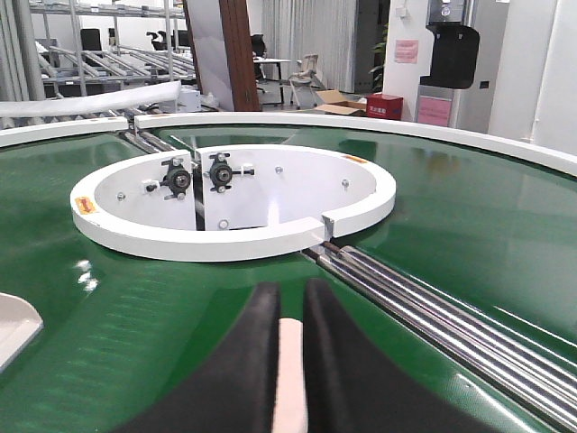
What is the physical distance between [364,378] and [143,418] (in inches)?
1.32

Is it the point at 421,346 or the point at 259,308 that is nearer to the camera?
the point at 259,308

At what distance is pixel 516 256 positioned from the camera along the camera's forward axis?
0.70 m

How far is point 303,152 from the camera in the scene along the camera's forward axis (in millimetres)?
1165

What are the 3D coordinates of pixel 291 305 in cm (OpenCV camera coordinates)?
(0.3, 13.1, 56.8)

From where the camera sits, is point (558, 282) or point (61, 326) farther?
point (558, 282)

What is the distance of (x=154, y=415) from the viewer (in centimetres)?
6.2

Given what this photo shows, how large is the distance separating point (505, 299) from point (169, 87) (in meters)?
1.73

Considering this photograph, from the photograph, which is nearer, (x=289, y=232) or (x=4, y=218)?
(x=289, y=232)

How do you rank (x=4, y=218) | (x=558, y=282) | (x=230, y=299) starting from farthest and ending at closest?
(x=4, y=218) > (x=558, y=282) > (x=230, y=299)

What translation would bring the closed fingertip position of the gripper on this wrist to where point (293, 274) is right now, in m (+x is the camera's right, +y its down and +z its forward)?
(0.006, 0.074, 0.518)

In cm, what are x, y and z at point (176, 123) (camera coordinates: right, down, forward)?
(-40.8, -28.6, 161.8)

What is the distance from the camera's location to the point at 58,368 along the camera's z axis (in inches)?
17.95

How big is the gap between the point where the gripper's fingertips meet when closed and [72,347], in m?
0.45

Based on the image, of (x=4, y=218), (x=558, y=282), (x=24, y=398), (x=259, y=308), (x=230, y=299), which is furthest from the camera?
(x=4, y=218)

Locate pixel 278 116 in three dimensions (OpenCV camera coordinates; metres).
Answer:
(-0.043, -0.332, 1.734)

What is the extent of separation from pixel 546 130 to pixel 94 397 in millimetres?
3488

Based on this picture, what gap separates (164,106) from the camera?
2.04m

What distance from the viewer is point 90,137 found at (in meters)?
1.42

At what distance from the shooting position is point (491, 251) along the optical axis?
721mm

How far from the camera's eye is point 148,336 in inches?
19.85

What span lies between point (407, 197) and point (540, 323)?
1.476 ft

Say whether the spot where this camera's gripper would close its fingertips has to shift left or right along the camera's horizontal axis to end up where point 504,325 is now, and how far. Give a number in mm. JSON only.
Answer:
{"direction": "right", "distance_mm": 255}

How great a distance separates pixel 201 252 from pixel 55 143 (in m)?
0.93

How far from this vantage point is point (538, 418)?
0.41m

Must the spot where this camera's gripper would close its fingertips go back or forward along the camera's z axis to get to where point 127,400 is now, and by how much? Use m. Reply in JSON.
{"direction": "forward", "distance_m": 0.299}

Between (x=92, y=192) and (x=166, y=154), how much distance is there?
0.941 feet
